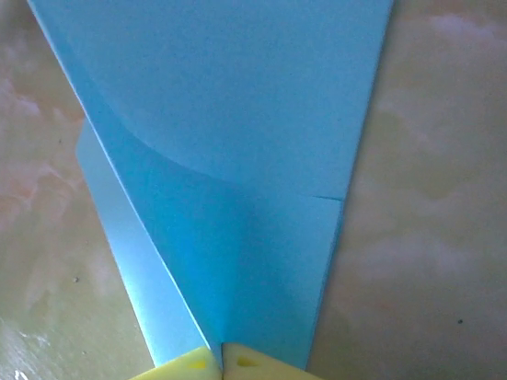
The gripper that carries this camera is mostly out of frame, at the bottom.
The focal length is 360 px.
What is the up/down distance the TCP must travel in the tool frame to align with the blue paper at x=225, y=106? up: 5.9 cm
How far is the blue paper at x=225, y=106 in front of your fingers, counting only the gripper's forward direction? about 4.1 cm
